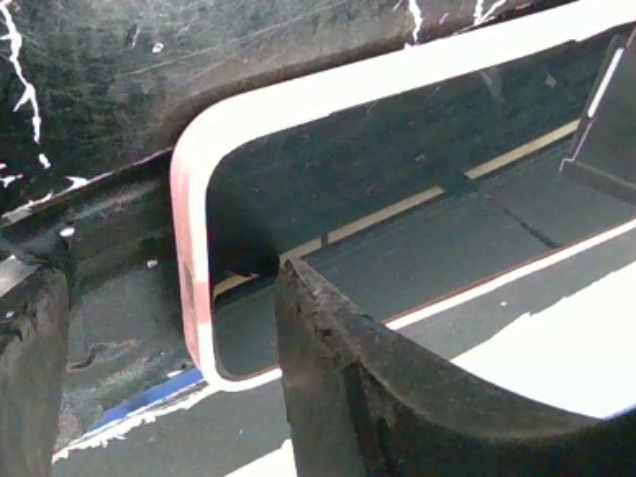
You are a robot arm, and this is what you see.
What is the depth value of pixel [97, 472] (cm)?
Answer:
18.7
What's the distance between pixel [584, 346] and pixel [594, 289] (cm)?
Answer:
4.1
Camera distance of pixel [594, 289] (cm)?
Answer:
28.0
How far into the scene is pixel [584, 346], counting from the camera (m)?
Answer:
0.311
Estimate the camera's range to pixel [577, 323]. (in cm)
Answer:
29.3
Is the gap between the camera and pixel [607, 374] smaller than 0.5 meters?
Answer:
yes
